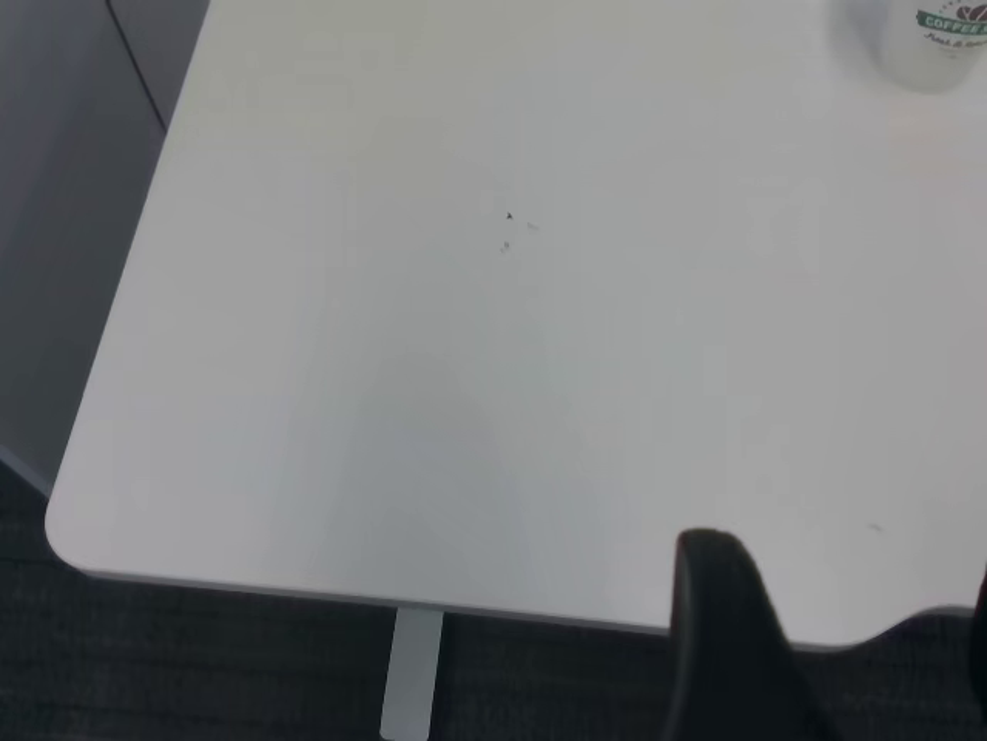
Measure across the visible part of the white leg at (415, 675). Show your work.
Real size ≈ 5.8 cm
Edges: (390, 673), (434, 678)
Size in the image = sqrt((434 - 390)^2 + (678 - 673)^2) = 44 px
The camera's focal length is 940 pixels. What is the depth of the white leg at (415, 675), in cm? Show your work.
Distance from the camera = focal length * real size / size in the image = 940 * 5.8 / 44 = 123.9 cm
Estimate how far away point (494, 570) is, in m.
0.474
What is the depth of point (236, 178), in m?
0.580
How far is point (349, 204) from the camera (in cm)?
57.1
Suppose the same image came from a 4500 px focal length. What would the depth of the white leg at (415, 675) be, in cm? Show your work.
Distance from the camera = focal length * real size / size in the image = 4500 * 5.8 / 44 = 593.2 cm
